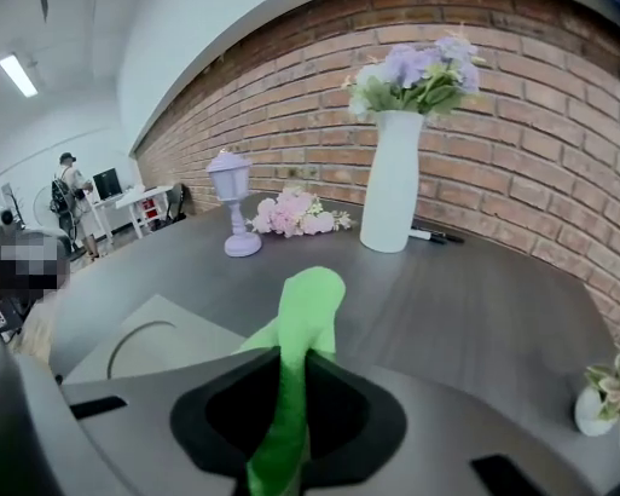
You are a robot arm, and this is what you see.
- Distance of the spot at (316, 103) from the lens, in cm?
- 51.0 cm
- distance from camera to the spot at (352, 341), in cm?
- 18.0 cm
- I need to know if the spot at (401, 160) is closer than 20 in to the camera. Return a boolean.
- True
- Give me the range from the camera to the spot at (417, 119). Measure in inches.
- 9.0 in
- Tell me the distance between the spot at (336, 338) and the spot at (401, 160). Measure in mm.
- 276 mm
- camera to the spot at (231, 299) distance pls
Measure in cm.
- 23.5 cm
